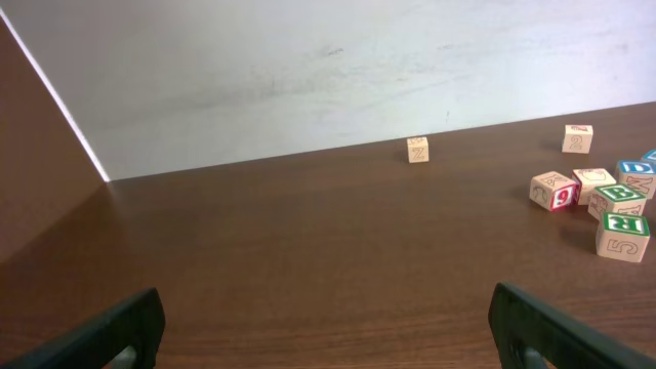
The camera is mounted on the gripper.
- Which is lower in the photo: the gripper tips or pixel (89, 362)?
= pixel (89, 362)
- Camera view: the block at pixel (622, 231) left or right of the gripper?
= right
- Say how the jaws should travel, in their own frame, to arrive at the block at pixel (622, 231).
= right by 251 mm, down by 87 mm and forward by 165 mm
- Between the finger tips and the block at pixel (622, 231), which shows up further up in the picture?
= the block at pixel (622, 231)
